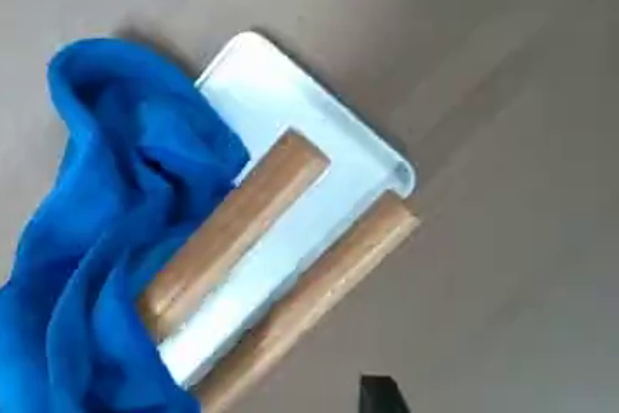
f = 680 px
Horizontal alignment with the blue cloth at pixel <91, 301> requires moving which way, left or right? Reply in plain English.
In this image, the blue cloth at pixel <91, 301> sits on the gripper's left.
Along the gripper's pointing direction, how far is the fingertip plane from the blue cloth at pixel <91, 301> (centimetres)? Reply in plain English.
Along where the gripper points, the separation between its tips and the blue cloth at pixel <91, 301> is 5.9 centimetres.
